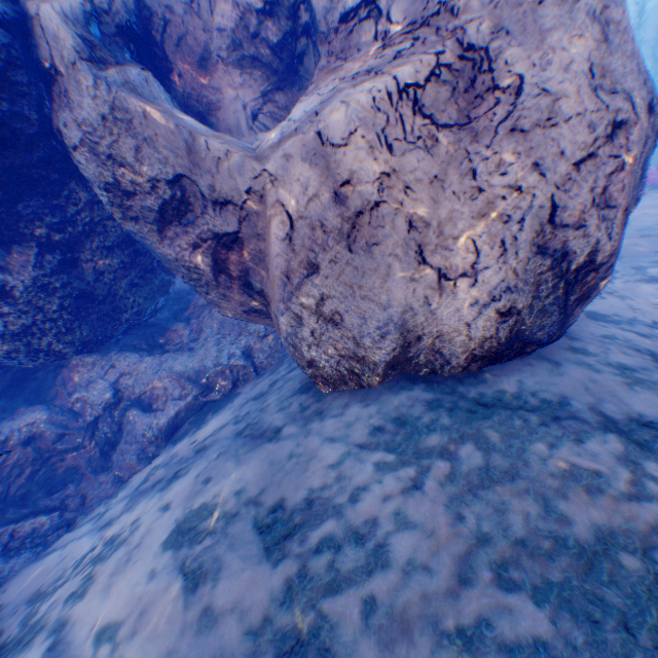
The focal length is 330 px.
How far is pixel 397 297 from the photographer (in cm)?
317

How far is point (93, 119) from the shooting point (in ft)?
11.3

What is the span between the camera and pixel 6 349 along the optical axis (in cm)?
435

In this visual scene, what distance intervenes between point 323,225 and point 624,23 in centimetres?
326

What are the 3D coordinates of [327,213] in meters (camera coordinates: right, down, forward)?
(-0.02, -1.14, 3.25)

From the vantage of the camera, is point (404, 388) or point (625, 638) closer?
point (625, 638)

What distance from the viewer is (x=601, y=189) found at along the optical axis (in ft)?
9.58

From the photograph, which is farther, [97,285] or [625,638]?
[97,285]

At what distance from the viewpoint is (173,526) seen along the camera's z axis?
274 centimetres

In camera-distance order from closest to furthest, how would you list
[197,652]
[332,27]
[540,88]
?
[197,652], [540,88], [332,27]

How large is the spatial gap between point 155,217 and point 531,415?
182 inches

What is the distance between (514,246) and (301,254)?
1.99m

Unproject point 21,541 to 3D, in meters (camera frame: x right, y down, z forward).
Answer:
(-4.24, 2.92, 4.53)

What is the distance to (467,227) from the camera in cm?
307

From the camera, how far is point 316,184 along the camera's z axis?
3.26m

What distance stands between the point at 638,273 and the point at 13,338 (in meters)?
9.96

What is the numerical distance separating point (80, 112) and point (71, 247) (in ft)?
5.92

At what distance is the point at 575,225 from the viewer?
2.88 metres

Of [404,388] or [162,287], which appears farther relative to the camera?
[162,287]

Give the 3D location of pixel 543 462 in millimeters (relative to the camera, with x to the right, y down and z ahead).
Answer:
(1558, 967, 2391)

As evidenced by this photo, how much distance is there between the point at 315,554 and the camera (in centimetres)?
212

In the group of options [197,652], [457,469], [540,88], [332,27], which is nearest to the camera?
[197,652]

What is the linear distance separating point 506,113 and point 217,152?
2920mm
